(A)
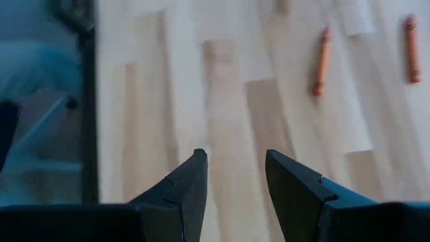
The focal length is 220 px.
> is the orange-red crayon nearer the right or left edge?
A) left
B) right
B)
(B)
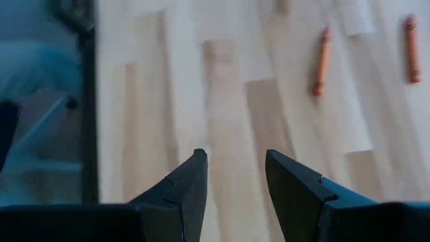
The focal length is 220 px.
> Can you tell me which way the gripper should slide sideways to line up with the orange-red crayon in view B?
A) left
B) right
B)
